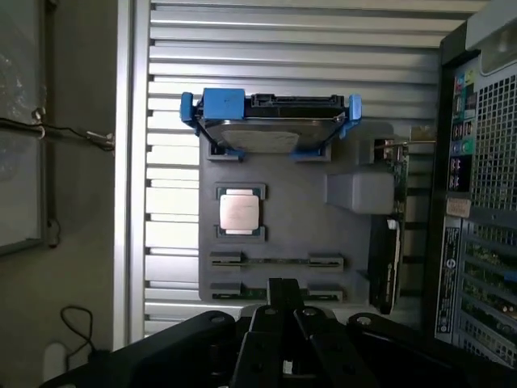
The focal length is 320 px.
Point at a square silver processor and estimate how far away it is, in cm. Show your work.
Position in the image: (239, 210)
Endpoints: (239, 190), (239, 234)
Span in the image = 234 − 190 = 44 px
True span ≈ 4.8 cm
Depth = focal length × true span / span in the image = 320 × 4.8 / 44 = 34.9 cm
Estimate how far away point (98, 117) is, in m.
1.216
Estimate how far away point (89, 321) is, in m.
1.264
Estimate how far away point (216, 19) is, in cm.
36.2
